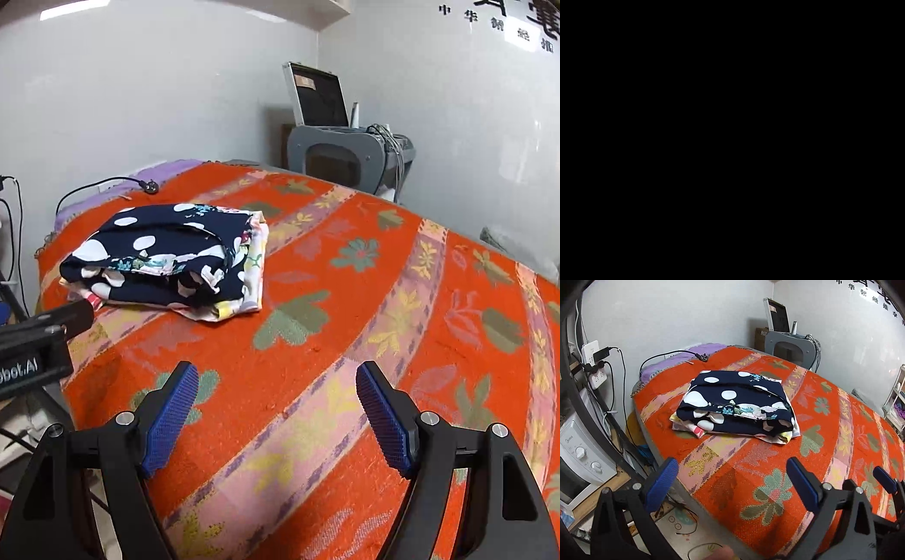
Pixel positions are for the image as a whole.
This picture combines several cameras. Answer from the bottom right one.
Prompt: Out of the bed at (x=753, y=463) and the surface at (x=834, y=377), which is closer in?
A) the surface at (x=834, y=377)
B) the bed at (x=753, y=463)
Response: B

Prompt: Seen from the camera, which is farther off, the surface at (x=716, y=440) or the surface at (x=836, y=382)?
A) the surface at (x=716, y=440)
B) the surface at (x=836, y=382)
Response: B

Prompt: Who is nearer to the camera, the surface at (x=741, y=503) or the surface at (x=695, y=397)?
A) the surface at (x=741, y=503)
B) the surface at (x=695, y=397)
Response: A

Prompt: I want to know how far the surface at (x=774, y=449) is from the camera.
A) 262.6 cm
B) 54.8 cm
C) 119.9 cm
D) 25.0 cm
Response: D

Prompt: Please report the distance between the lens and the surface at (x=827, y=450).
A) 107.7 cm
B) 24.4 cm
C) 226.3 cm
D) 51.3 cm
Response: B

Prompt: How far is the bed at (x=753, y=463) from the surface at (x=834, y=377)?
A) 75.2 cm
B) 41.5 cm
C) 136.2 cm
Response: C

